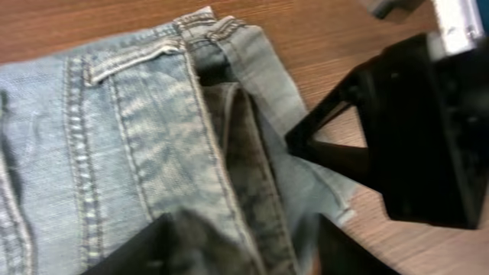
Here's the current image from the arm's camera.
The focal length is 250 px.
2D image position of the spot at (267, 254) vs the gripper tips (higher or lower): lower
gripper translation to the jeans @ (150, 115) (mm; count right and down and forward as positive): -43, -31, +36
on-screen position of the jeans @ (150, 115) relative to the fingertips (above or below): above
